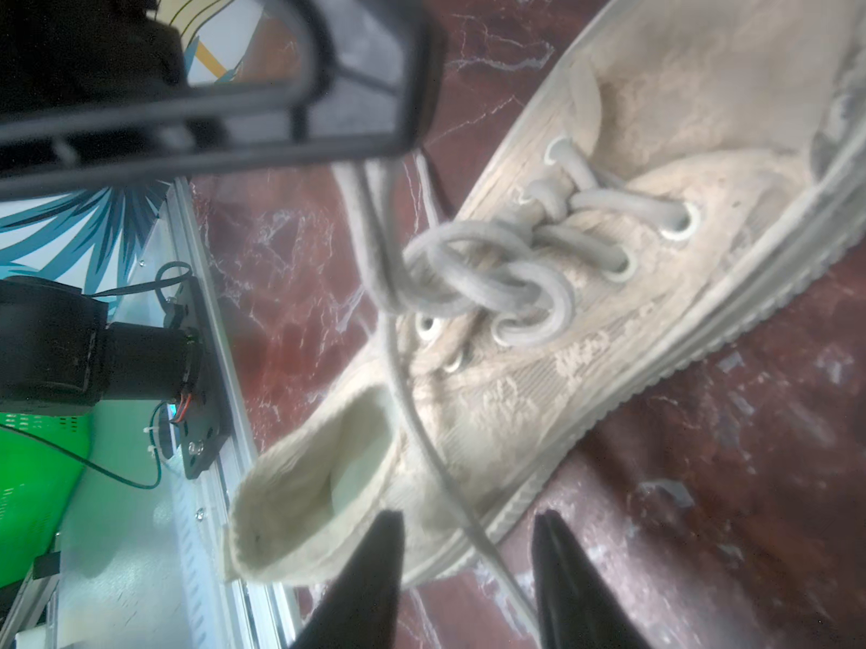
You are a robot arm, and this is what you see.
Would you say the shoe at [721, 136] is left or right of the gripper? Right, judging by the image.
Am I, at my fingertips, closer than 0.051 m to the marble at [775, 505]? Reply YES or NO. NO
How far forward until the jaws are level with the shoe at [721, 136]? 0.039 m forward.
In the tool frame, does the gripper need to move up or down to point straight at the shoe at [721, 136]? Move the gripper up.
